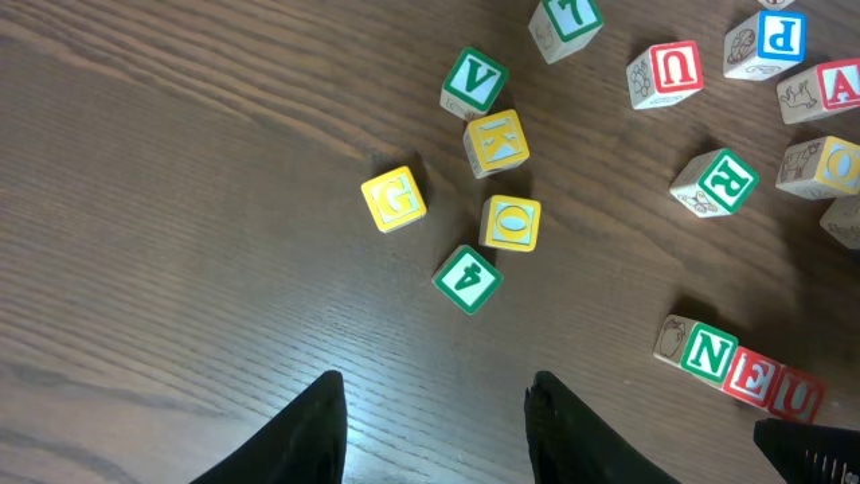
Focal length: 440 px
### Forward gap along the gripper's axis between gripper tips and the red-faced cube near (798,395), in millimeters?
123 mm

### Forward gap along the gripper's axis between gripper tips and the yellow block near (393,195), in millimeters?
167 mm

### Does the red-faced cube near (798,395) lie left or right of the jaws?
right

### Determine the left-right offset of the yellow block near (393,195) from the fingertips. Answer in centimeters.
left by 2.3 cm

